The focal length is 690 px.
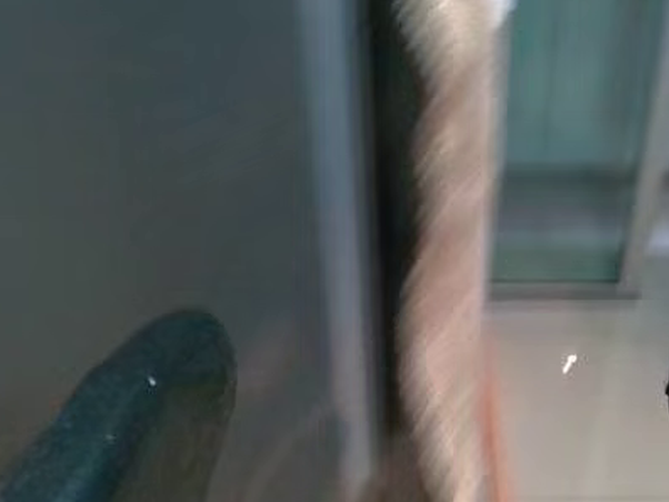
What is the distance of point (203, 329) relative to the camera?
0.093m

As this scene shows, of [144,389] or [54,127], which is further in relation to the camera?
[54,127]

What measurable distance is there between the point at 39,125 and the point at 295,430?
0.125 metres

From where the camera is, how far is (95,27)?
0.189 m

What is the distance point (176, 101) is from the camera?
195 millimetres

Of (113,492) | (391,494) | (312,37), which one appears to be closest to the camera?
(113,492)

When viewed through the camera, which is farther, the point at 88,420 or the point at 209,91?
the point at 209,91

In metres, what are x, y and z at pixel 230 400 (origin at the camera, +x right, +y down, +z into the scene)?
(-0.015, 0.022, 0.102)

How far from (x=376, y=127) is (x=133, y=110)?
0.067 meters

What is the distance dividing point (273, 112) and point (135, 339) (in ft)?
0.371

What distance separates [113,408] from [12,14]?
0.506ft

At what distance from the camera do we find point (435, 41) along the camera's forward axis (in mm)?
181

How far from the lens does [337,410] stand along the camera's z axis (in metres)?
0.234

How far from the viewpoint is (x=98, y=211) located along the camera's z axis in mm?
213

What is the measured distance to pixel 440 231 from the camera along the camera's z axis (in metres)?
0.205

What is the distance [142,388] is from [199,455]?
16 mm

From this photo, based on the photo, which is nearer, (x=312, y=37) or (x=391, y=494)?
(x=312, y=37)

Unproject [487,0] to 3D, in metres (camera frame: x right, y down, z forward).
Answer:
(0.041, -0.066, 0.185)

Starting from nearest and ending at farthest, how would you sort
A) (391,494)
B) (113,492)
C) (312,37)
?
1. (113,492)
2. (312,37)
3. (391,494)

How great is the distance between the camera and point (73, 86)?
7.75 inches

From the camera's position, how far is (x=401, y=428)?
235mm

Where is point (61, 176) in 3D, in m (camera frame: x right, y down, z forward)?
(-0.079, -0.021, 0.210)
